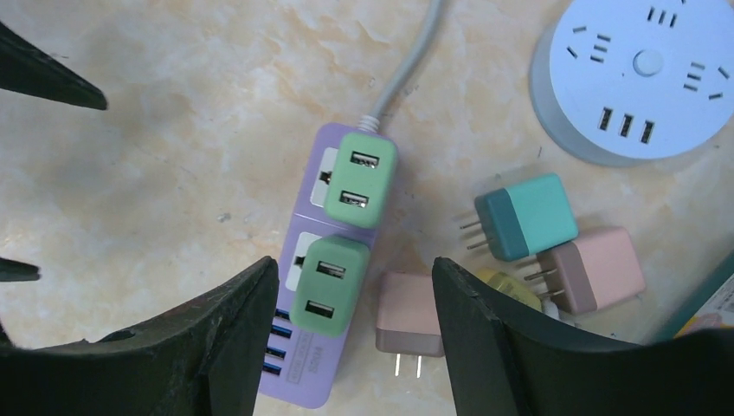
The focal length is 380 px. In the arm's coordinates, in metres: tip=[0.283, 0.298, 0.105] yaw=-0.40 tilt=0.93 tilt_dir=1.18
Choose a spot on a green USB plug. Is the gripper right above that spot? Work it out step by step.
Green USB plug: pixel (338, 256)
Going straight down, the gripper lands at: (358, 259)
Offset right in the picture ≈ -0.009 m
Offset up in the picture ≈ 0.001 m
Picture right, in the arm's axes = (cos(yaw), sin(yaw)) = (cos(-0.40), sin(-0.40)) = (0.921, -0.389)
Picture up, in the arm's axes = (-sin(yaw), cos(yaw)) = (0.389, 0.921)
Move = offset right × picture right + offset up × picture up = -0.009 × (0.921, -0.389) + 0.001 × (0.389, 0.921) = (-0.008, 0.004) m
Target = tip + move = (0.283, 0.298) + (-0.008, 0.004) = (0.275, 0.302) m
Distance to move = √((-0.008)² + 0.004²) = 0.009 m
Lined up (within 0.02 m)? 0.009 < 0.02, so yes
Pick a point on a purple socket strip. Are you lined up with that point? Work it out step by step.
Purple socket strip: pixel (299, 386)
Going straight down, the gripper lands at: (358, 259)
Offset right in the picture ≈ -0.035 m
Offset up in the picture ≈ -0.074 m
Picture right, in the arm's axes = (cos(yaw), sin(yaw)) = (cos(-0.40), sin(-0.40)) = (0.921, -0.389)
Picture up, in the arm's axes = (-sin(yaw), cos(yaw)) = (0.389, 0.921)
Move = offset right × picture right + offset up × picture up = -0.035 × (0.921, -0.389) + (-0.074) × (0.389, 0.921) = (-0.061, -0.055) m
Target = tip + move = (0.283, 0.298) + (-0.061, -0.055) = (0.222, 0.243) m
Distance to move = √((-0.061)² + (-0.055)²) = 0.082 m
Lined up (within 0.02 m)? 0.082 ≥ 0.02, so no
